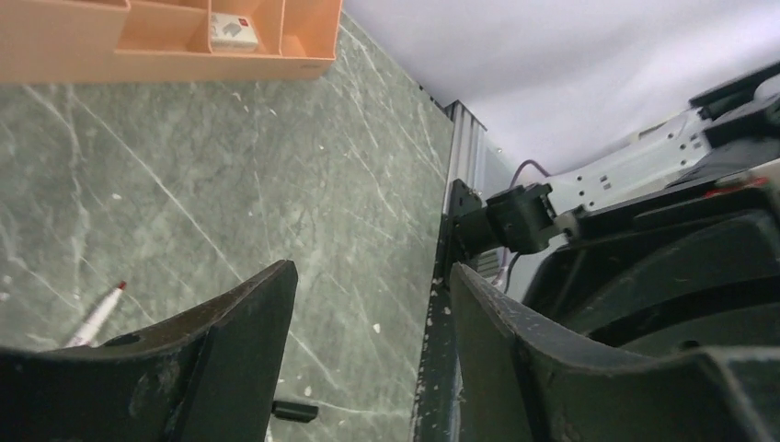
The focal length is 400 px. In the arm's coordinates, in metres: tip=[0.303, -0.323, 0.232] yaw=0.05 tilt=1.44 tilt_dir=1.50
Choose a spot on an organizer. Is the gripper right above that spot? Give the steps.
Organizer: at (72, 40)
Where the gripper would land: (188, 354)
Offset right in the image ~ -0.138 m
Offset up in the image ~ 0.180 m
Image right, in the arm's axes = (cos(yaw), sin(yaw)) = (cos(0.05), sin(0.05)) = (0.999, 0.050)
Image up, in the arm's axes = (-sin(yaw), cos(yaw)) = (-0.050, 0.999)
Move = offset right * image right + offset up * image up = -0.138 * (0.999, 0.050) + 0.180 * (-0.050, 0.999) = (-0.147, 0.173) m
Target = tip + move = (0.303, -0.323) + (-0.147, 0.173) = (0.156, -0.150) m
Distance to move = sqrt((-0.147)**2 + 0.173**2) = 0.227 m
Lined up (within 0.02 m)? 0.227 >= 0.02, so no
